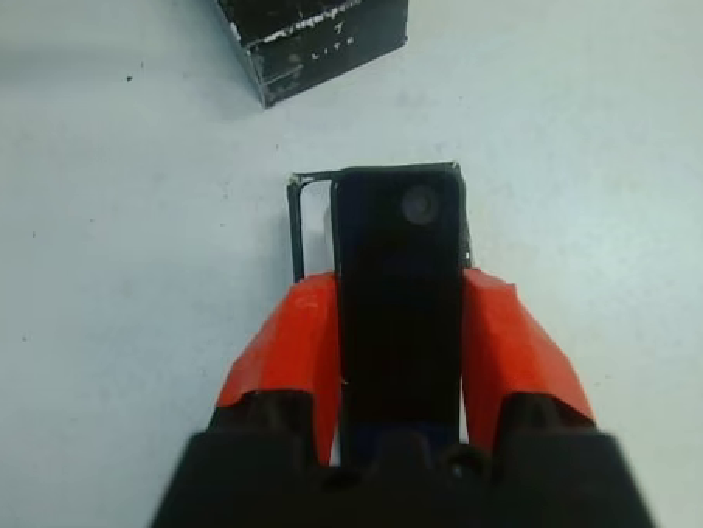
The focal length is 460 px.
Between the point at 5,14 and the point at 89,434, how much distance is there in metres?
0.147

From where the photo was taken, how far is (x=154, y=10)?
7.02 inches

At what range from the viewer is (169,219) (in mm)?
156

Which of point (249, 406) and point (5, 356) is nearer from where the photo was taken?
point (249, 406)

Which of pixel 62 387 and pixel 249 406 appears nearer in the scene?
pixel 249 406

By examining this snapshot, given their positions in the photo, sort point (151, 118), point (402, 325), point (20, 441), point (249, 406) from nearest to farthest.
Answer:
point (249, 406), point (402, 325), point (20, 441), point (151, 118)

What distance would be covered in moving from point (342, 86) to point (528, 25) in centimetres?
7.3

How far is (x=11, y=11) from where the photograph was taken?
0.179 meters

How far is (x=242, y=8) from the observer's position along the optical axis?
146 millimetres

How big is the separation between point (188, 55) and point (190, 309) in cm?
8.8

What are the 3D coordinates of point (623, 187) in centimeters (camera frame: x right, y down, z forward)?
(9.4, -2.7, 15.7)

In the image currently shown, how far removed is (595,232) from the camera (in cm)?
15.3

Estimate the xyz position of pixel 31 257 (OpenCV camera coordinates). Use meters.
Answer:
(-0.098, -0.001, 0.154)

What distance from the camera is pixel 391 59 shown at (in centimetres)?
17.2

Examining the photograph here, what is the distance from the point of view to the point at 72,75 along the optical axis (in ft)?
0.563

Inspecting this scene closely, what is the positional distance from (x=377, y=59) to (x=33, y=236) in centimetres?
12.6

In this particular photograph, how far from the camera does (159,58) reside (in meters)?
0.173

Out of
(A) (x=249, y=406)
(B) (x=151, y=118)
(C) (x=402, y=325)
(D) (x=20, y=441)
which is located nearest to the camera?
(A) (x=249, y=406)

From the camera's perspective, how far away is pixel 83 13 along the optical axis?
17.9 centimetres

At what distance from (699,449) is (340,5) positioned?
17.5 cm

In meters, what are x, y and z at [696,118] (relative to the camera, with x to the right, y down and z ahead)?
(0.125, -0.053, 0.164)

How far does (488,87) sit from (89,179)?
136 mm
